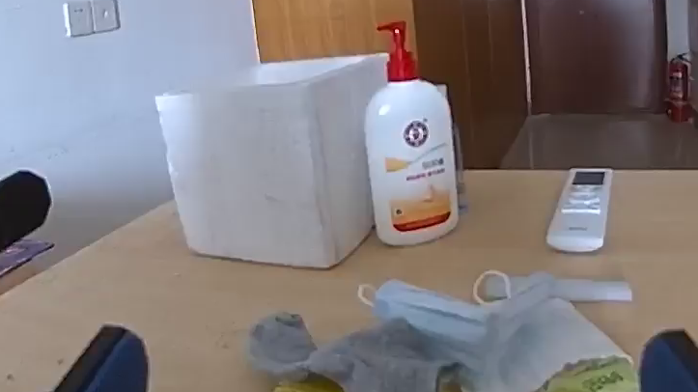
Along the viewing direction, how far away is the white remote @ column 581, row 212? (Unit: inches) Roughly is fine.
20
Is the width of the white foam box @ column 265, row 152 above 6 in? Yes or no?
Yes
Depth to the white foam box @ column 265, row 152, please. (Unit: inches) Roughly is fine.
19
